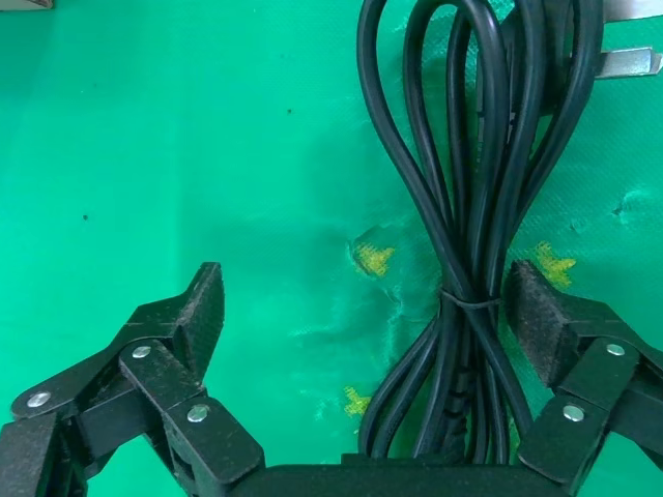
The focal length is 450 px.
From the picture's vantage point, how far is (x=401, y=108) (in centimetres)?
15.6

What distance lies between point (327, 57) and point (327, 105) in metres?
0.016

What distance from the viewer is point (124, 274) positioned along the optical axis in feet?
0.683

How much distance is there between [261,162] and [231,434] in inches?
4.55

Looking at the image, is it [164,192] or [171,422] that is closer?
[171,422]

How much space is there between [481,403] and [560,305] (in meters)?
0.052

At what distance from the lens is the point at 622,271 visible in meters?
0.147

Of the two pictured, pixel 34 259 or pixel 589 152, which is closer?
pixel 589 152

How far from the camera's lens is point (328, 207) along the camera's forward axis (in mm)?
171

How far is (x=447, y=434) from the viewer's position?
6.30 inches

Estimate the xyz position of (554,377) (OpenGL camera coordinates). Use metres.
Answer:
(0.062, -0.036, -0.123)

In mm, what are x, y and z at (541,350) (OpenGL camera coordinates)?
(61, -30, -129)

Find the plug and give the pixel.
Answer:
(628, 63)

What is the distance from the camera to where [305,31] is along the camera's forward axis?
0.525 ft

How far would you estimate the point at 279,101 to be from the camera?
0.168 metres

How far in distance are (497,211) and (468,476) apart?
0.258 ft

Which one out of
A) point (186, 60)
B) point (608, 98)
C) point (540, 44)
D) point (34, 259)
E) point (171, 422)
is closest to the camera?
point (171, 422)

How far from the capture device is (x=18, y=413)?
0.092 meters
